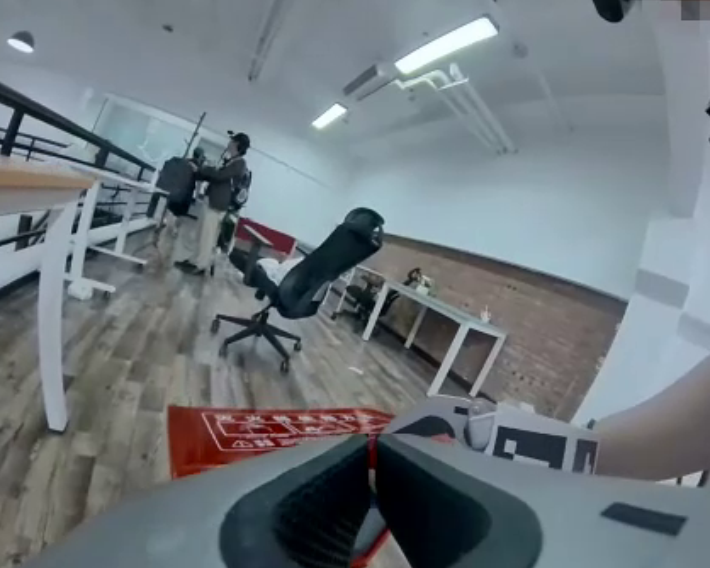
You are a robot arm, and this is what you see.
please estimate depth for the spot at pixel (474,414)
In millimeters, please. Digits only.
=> 181
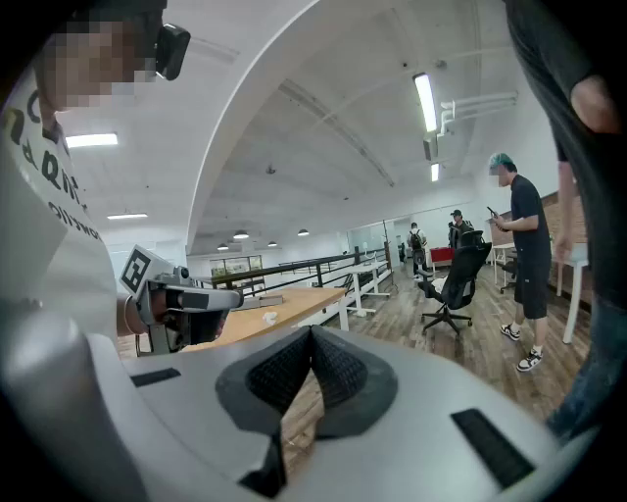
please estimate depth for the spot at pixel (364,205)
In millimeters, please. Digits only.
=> 5980
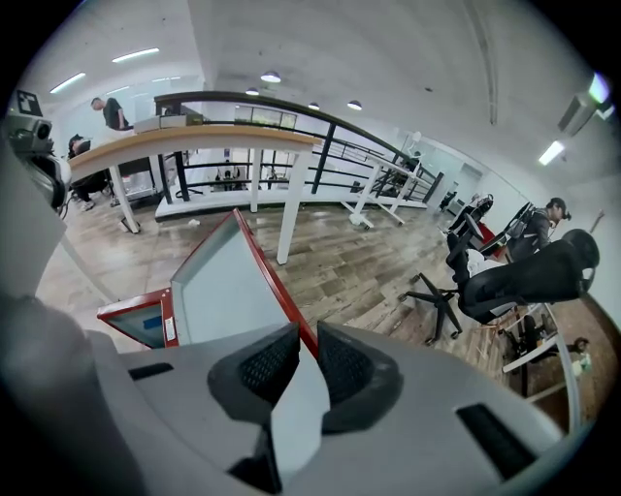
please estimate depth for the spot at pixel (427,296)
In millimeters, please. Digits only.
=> 911
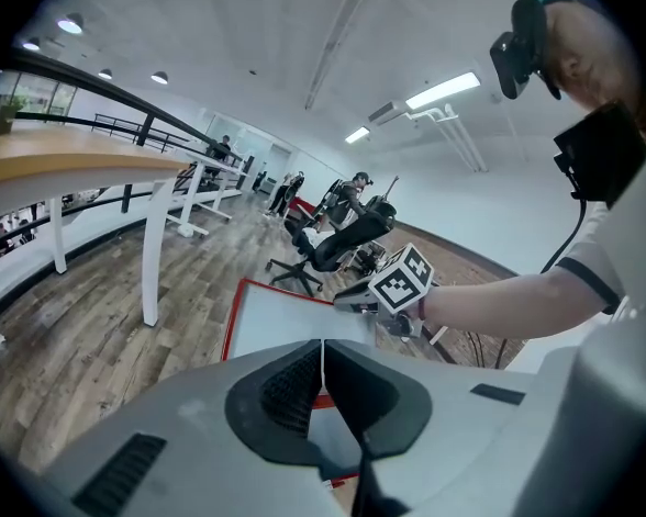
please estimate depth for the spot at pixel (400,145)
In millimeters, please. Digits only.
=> 3482
